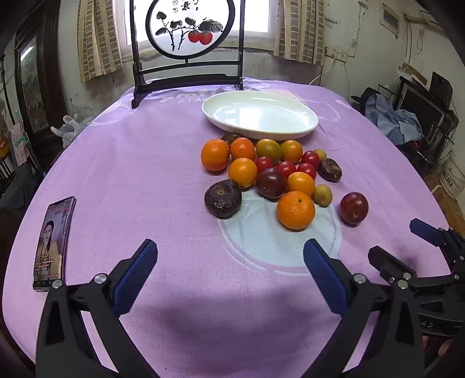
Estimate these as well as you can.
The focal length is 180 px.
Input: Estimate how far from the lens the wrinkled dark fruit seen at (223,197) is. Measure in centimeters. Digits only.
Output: 19.9
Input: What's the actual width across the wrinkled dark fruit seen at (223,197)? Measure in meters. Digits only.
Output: 0.044
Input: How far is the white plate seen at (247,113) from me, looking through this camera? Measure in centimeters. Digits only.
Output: 39.1
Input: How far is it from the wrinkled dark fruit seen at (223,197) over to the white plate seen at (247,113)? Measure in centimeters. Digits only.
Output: 27.5
